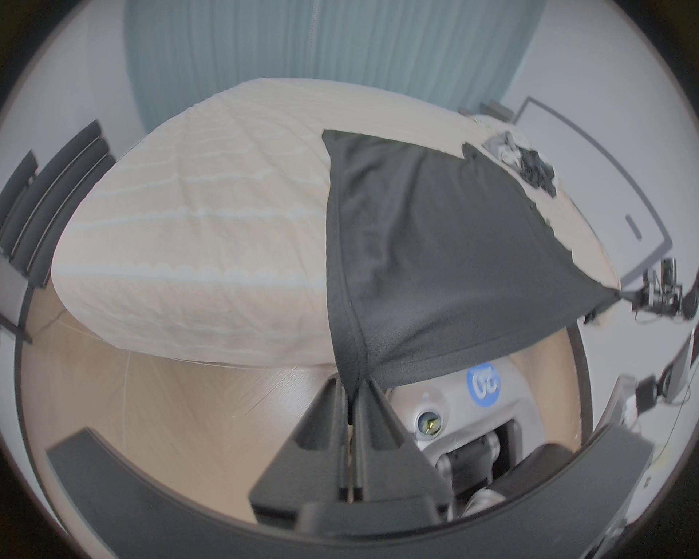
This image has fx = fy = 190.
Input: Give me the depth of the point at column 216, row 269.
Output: 15.2 centimetres
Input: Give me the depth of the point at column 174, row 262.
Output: 14.2 centimetres
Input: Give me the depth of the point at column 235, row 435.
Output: 36.7 centimetres
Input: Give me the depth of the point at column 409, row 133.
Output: 41.5 centimetres
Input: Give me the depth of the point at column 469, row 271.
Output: 20.1 centimetres
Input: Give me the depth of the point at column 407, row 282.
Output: 17.2 centimetres
